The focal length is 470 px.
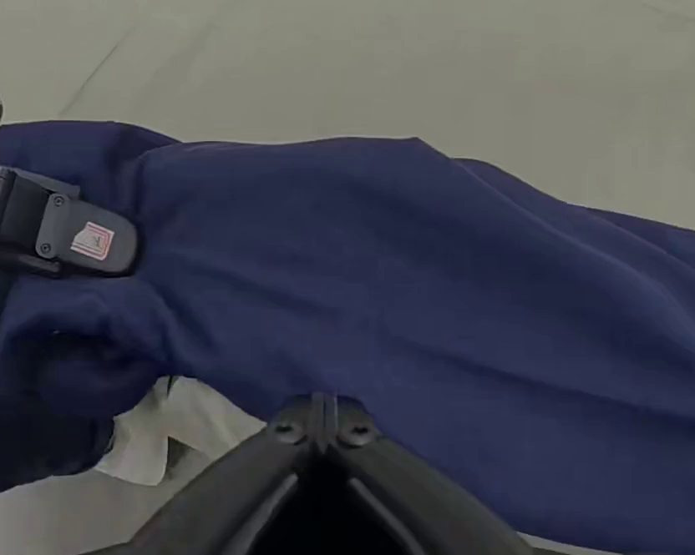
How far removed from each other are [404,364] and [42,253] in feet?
0.610

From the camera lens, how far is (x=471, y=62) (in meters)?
0.312

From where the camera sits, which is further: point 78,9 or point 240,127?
point 78,9

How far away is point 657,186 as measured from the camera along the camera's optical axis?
0.249 m

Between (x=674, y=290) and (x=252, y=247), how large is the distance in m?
0.212

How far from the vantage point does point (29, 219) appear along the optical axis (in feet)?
0.669

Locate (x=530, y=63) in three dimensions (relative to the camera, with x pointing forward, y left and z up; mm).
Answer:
(303, -134, 150)

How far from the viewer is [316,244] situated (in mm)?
232

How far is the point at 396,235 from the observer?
0.224 meters

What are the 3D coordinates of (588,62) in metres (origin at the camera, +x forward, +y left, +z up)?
(0.295, -0.180, 0.150)

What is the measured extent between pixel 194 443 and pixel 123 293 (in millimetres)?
94

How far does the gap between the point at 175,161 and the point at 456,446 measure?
7.94 inches

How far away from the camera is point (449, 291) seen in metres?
0.220

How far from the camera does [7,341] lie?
20.6 centimetres

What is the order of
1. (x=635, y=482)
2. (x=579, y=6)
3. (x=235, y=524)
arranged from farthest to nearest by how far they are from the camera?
(x=579, y=6) → (x=635, y=482) → (x=235, y=524)

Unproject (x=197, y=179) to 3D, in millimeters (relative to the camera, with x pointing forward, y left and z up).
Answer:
(241, 80, 51)

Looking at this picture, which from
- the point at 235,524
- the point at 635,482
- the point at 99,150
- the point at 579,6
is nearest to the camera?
the point at 235,524

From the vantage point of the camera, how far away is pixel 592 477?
180 mm

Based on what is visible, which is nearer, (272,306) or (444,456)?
(444,456)

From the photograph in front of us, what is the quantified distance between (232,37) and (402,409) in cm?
33.8

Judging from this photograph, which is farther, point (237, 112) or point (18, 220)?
point (237, 112)

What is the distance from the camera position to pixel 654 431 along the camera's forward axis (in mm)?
185

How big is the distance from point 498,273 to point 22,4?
0.755 meters
